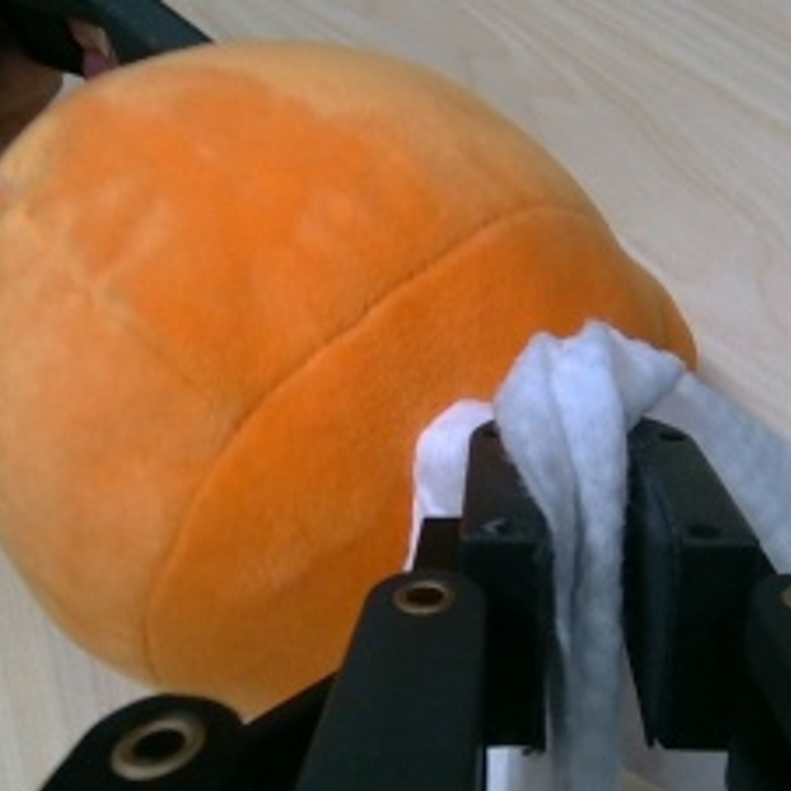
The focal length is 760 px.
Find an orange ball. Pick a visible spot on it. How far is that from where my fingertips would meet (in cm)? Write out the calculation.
Where the fingertips would meet: at (559, 464), depth ~ 11.2 cm
Orange ball: at (264, 330), depth ~ 11.0 cm
Forward = object depth - fingertip depth = 11.0 - 11.2 = -0.2 cm
Right of the fingertips ~ -4.3 cm
Down from the fingertips ~ -1.9 cm
Straight-line distance = sqrt(forward**2 + right**2 + down**2) = sqrt((-0.2)**2 + (-4.3)**2 + (-1.9)**2) = 4.7 cm
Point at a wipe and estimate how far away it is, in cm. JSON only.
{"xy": [593, 435], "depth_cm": 8.7}
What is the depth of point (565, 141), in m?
0.237
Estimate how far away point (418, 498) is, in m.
0.095
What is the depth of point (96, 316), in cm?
10.9
